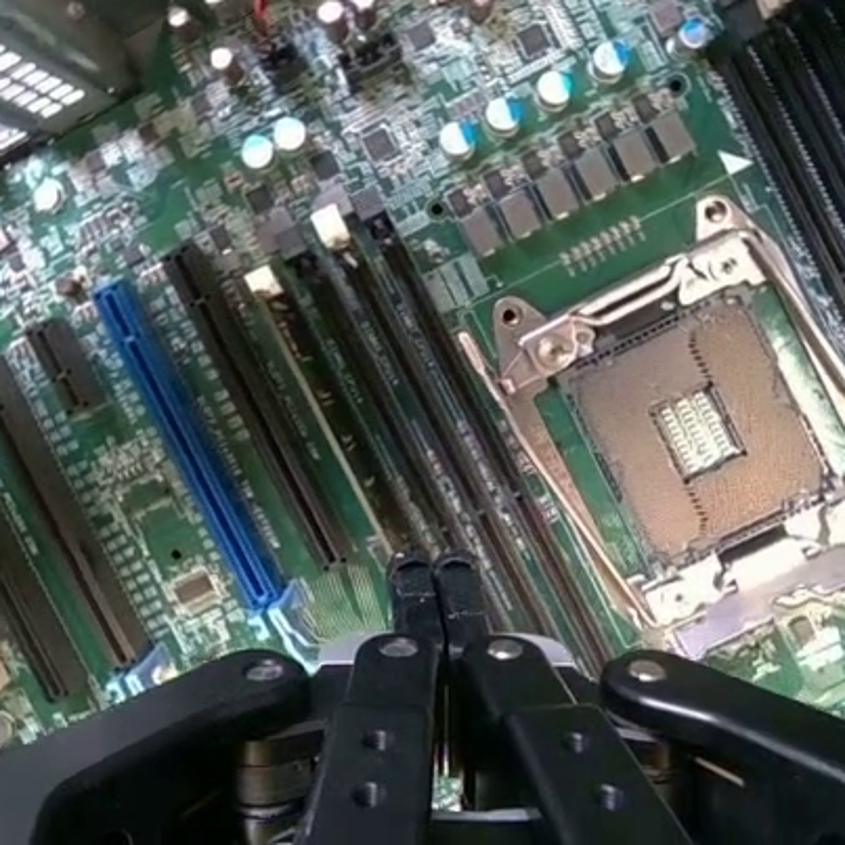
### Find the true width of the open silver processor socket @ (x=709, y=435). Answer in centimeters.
around 7.7 cm

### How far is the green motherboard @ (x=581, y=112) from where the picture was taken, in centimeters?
around 20.5 cm

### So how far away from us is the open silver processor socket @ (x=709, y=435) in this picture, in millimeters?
around 206 mm

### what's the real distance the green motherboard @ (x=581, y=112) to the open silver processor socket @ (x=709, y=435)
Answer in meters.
around 0.087 m

